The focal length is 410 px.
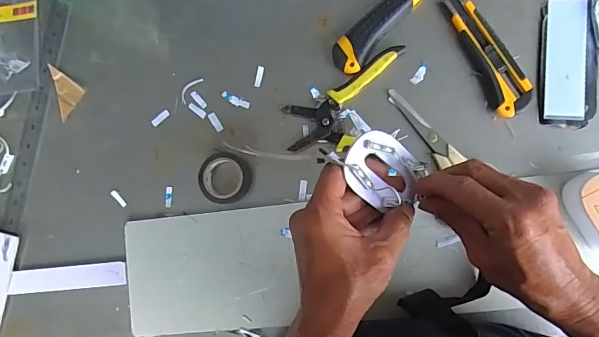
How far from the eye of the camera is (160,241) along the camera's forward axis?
0.505 m

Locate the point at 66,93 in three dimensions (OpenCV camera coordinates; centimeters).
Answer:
(-30.5, -9.8, 54.2)

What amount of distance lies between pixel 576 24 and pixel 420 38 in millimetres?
165

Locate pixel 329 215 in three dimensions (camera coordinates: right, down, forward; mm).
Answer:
(22, 34, 301)

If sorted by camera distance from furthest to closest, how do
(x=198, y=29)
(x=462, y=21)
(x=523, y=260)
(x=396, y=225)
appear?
(x=198, y=29)
(x=462, y=21)
(x=396, y=225)
(x=523, y=260)

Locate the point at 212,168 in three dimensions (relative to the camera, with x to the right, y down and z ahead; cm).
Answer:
(-10.5, 0.0, 50.0)

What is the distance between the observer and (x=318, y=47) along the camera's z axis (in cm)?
49.9

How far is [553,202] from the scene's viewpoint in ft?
0.899

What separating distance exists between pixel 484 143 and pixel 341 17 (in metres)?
0.222

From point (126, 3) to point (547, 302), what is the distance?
1.878 feet

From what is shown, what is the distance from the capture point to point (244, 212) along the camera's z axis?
495 millimetres

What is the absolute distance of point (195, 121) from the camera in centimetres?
51.6

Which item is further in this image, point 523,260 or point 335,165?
point 335,165

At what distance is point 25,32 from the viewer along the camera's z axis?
574 millimetres

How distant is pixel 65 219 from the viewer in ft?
1.743

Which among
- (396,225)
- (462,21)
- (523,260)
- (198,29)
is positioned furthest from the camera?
(198,29)

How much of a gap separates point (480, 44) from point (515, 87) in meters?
0.060

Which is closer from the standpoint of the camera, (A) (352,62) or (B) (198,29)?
(A) (352,62)

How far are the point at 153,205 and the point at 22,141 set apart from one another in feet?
0.672

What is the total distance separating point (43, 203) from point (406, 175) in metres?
0.466

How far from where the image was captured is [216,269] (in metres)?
0.496

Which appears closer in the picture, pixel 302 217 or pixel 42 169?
pixel 302 217

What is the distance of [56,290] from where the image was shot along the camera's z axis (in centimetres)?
52.6
